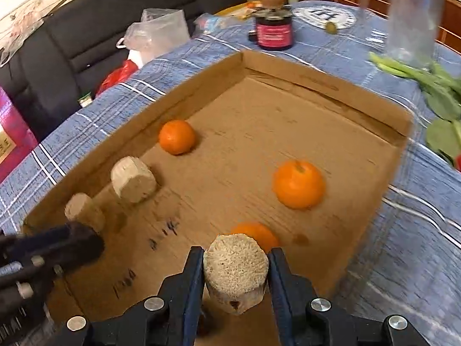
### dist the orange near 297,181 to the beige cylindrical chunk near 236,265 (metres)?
0.084 m

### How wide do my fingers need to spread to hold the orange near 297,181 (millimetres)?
37 mm

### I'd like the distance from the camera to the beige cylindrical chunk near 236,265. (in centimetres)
10.6 cm

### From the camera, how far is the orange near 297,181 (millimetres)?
170 mm

